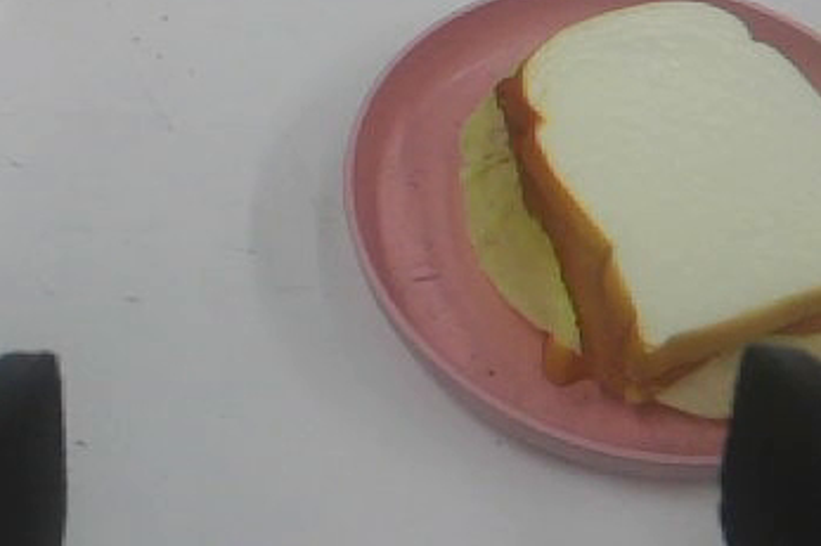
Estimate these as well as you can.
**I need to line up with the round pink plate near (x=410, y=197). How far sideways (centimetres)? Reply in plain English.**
I need to move sideways to line up with the round pink plate near (x=410, y=197), and the move is 1.2 cm right.

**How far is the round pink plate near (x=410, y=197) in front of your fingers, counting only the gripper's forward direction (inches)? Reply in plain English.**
For the fingertips to be even with the round pink plate near (x=410, y=197), the arm must advance 11.9 in.

